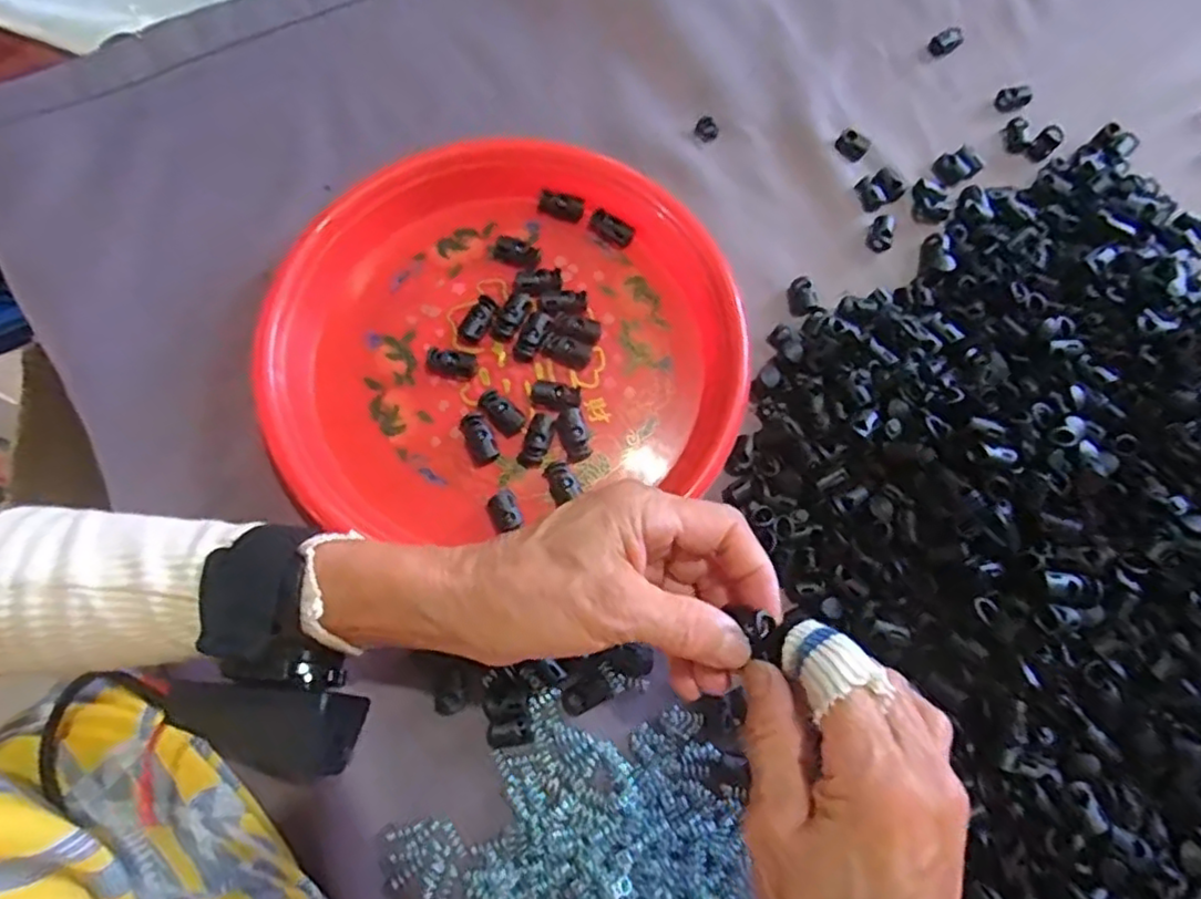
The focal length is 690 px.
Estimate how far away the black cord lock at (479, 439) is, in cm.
37.5
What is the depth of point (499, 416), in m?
0.377
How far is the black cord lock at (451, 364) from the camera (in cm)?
38.8
